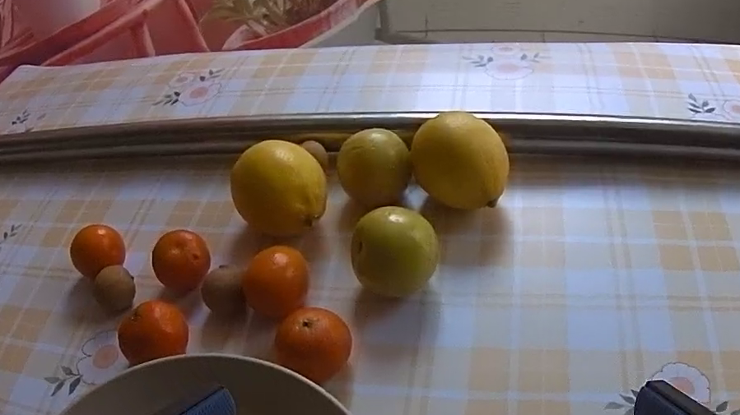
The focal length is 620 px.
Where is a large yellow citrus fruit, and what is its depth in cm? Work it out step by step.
Pixel: (277, 182)
Opposite edges: (230, 188), (326, 188)
Span in the image = 326 - 230 = 96 px
Physical span ≈ 5.7 cm
Distance = focal length × physical span / span in the image = 620 × 5.7 / 96 = 36.8 cm
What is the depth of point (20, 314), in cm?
33.8
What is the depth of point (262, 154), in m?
0.34
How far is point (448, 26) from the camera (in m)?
1.46
